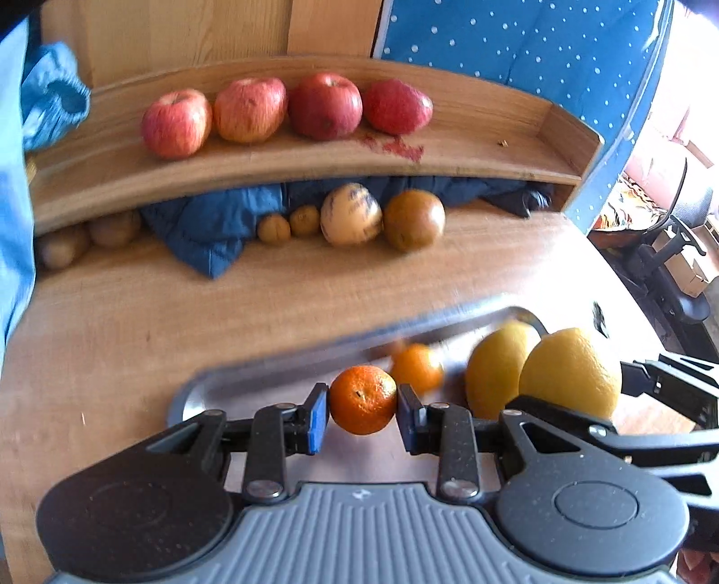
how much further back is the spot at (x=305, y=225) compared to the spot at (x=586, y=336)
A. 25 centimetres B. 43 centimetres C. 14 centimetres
C
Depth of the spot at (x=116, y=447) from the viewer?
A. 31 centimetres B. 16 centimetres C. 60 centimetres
B
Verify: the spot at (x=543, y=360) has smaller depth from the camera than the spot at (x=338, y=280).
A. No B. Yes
B
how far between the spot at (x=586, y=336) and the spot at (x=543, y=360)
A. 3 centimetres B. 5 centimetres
A
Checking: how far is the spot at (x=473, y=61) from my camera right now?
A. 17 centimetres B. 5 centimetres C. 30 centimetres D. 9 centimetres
C
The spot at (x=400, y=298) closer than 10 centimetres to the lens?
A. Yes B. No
B
